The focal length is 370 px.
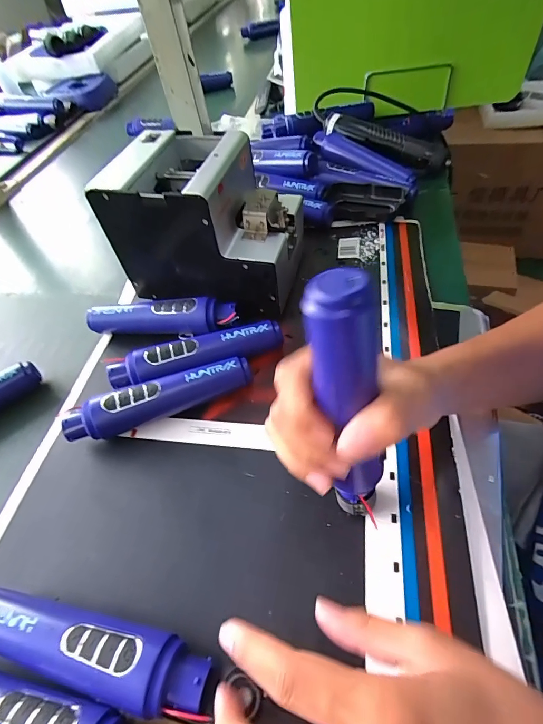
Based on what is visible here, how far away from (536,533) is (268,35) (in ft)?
4.61

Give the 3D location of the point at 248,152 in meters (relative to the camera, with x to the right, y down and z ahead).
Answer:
(-0.024, -0.220, 0.392)

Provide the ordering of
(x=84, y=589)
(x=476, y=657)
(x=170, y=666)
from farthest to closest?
(x=84, y=589) > (x=170, y=666) > (x=476, y=657)

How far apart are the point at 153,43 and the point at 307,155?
8.90 inches

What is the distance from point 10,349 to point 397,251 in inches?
19.43

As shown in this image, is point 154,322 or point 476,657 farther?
point 154,322

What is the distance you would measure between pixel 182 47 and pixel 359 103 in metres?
0.31

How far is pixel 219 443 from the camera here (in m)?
0.34

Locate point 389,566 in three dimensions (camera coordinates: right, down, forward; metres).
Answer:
(0.083, 0.144, 0.263)

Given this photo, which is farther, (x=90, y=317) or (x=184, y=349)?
(x=90, y=317)

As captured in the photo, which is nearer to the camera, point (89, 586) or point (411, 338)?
point (89, 586)

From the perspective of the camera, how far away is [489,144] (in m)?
1.17

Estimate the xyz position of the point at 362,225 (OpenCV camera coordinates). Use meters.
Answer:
(0.122, -0.183, 0.499)

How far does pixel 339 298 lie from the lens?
6.17 inches

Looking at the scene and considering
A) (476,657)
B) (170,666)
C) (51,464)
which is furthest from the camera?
(51,464)

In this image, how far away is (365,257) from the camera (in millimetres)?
464

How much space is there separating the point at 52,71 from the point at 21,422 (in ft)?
3.40

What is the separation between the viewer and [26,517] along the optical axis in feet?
1.02

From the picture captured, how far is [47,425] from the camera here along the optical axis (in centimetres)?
43.8

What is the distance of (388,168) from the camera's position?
52.4 centimetres

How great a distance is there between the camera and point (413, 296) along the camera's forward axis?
416mm

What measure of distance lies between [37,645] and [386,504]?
0.825 ft

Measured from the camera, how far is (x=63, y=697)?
0.21 m
